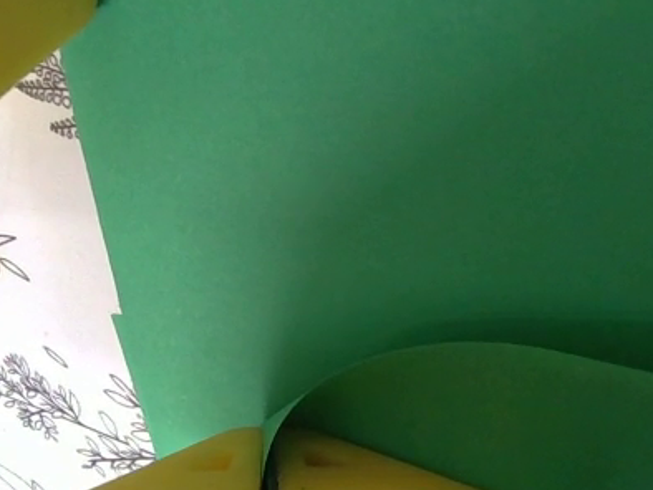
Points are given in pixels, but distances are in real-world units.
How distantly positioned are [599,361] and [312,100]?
1.53 inches

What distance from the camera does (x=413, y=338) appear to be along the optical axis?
76 millimetres

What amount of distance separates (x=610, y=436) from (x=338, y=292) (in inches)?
1.24

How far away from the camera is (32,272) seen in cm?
10.4

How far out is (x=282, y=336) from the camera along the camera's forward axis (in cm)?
8.5

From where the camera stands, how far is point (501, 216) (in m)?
0.067

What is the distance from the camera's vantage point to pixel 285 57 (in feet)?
0.228

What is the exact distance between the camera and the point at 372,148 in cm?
7.0

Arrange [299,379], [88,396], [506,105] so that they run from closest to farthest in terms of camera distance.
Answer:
[506,105], [299,379], [88,396]

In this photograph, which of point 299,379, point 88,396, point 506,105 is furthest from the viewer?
point 88,396

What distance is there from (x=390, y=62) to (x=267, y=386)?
47 mm

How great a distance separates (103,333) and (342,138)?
0.056m

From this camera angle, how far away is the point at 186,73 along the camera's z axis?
0.248ft

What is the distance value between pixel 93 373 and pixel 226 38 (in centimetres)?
6.4

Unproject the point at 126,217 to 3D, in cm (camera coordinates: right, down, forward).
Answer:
(-2.8, -0.4, 8.9)

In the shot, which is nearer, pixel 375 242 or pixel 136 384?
pixel 375 242

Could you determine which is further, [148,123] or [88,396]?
[88,396]

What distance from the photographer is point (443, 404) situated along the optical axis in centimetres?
7.4

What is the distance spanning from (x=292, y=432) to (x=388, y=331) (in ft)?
0.068

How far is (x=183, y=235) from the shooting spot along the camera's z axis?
8.6cm

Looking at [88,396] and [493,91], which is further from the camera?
[88,396]

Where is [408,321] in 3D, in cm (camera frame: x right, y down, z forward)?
(0.9, 0.9, 7.6)

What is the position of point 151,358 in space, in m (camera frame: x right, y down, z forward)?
(-0.027, 0.017, 0.098)
